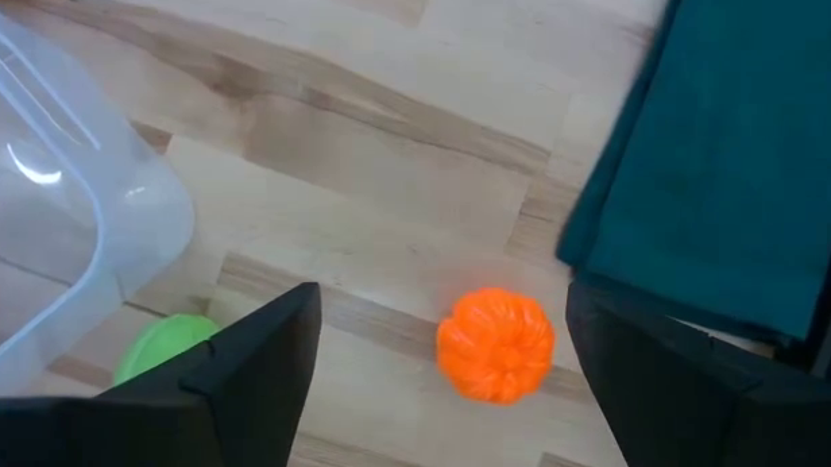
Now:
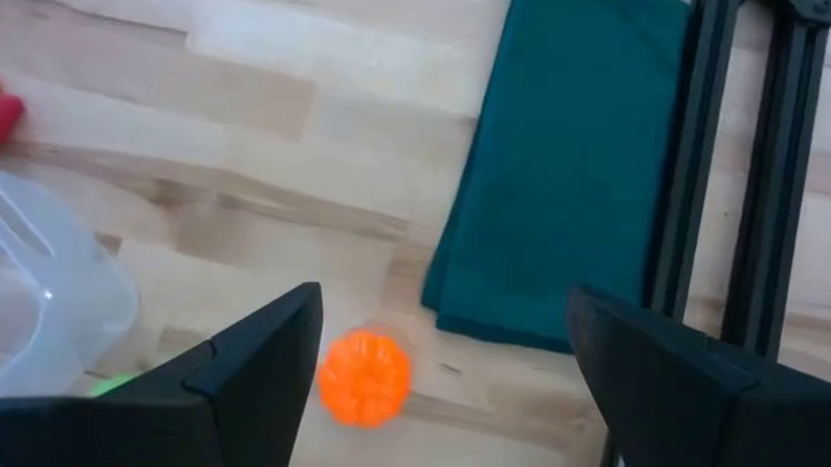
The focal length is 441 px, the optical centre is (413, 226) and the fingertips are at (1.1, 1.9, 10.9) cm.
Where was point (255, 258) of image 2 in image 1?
[350, 178]
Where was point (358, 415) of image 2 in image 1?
[495, 390]
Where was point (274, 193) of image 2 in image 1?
[380, 95]
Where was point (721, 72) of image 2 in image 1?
out of view
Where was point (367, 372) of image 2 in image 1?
[512, 342]
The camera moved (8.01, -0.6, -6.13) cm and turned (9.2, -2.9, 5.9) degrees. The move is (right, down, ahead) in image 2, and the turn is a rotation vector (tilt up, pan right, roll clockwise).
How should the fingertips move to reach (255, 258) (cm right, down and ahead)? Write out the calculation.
In image 1: (350, 178)
Lens distortion: small
With the camera's turn undone = (350, 178) rotated by (-9.2, 2.9, -5.9) degrees = (372, 255)
Parallax in x = 372 - 255 = 117 px
Pixels from centre = 372 - 413 = -41 px
Depth = (focal length * move right - pixels from centre * move ahead) / parallax = (441 * 8.01 - (-41) * (-6.13)) / 117 = (3532.41 - 251.33) / 117 = 3281.08 / 117 = 28.0 cm
Right of the camera = (x - centre x) * depth / focal length = (255 - 413) * 28.0 / 441 = -10.0 cm
Down from the camera = (y - centre y) * depth / focal length = (258 - 226) * 28.0 / 441 = 2.0 cm
Offset = (right, down, depth) - fingertips = (-10.0, 2.0, 28.0) - (1.1, 1.9, 10.9) = (-11.1, 0.1, 17.1) cm
Between the fingers? no
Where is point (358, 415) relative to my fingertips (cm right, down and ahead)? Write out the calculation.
In image 1: (495, 390)
Lens distortion: small
With the camera's turn undone = (495, 390) rotated by (-9.2, 2.9, -5.9) degrees = (547, 467)
Parallax in x = 547 - 358 = 189 px
Pixels from centre = 547 - 413 = 134 px
Depth = (focal length * move right - pixels from centre * move ahead) / parallax = (441 * 8.01 - 134 * (-6.13)) / 189 = (3532.41 - (-821.42)) / 189 = 4353.83 / 189 = 23.0 cm
Right of the camera = (x - centre x) * depth / focal length = (358 - 413) * 23.0 / 441 = -2.9 cm
Down from the camera = (y - centre y) * depth / focal length = (415 - 226) * 23.0 / 441 = 9.9 cm
Offset = (right, down, depth) - fingertips = (-2.9, 9.9, 23.0) - (1.1, 1.9, 10.9) = (-4.0, 8.0, 12.1) cm
Between the fingers? no
